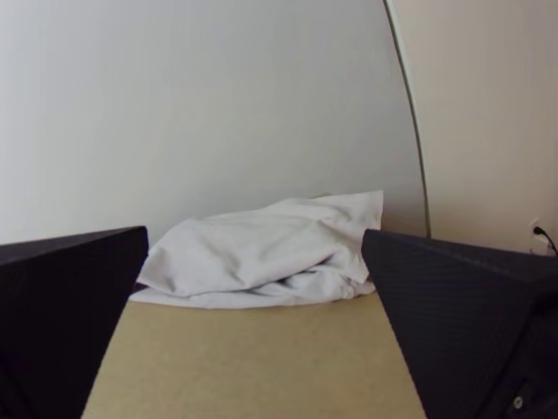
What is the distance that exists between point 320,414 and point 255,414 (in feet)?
0.153

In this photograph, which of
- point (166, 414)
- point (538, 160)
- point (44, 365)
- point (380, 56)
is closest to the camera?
point (44, 365)

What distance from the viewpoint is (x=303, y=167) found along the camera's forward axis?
0.635 m

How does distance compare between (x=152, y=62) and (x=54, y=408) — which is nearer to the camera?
(x=54, y=408)

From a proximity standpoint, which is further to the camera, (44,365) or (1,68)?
(1,68)

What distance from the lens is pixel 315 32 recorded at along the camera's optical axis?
1.871 feet

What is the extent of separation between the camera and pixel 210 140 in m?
0.569

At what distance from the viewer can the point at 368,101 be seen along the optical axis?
640 millimetres

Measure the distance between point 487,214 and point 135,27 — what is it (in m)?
0.973

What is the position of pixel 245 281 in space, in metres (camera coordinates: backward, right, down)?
(-0.358, -0.035, 0.077)

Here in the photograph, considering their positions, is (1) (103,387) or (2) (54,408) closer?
(2) (54,408)

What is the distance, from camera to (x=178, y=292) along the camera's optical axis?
1.261ft

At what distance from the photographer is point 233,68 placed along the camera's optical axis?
545 millimetres

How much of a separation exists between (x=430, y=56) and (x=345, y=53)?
0.724ft

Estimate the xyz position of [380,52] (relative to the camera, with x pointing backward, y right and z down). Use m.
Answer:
(-0.620, 0.212, -0.311)

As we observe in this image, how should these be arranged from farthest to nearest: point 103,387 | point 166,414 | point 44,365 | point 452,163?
point 452,163 > point 103,387 > point 166,414 > point 44,365

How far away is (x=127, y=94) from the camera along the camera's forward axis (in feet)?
1.653

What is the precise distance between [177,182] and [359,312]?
395 millimetres

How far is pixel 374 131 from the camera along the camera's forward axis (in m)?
0.662

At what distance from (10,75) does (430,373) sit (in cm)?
66.9

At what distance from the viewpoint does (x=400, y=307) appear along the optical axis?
0.291ft

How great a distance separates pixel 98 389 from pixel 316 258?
0.821 ft

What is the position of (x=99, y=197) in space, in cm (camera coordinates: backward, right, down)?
(-53.8, -31.0, -1.2)
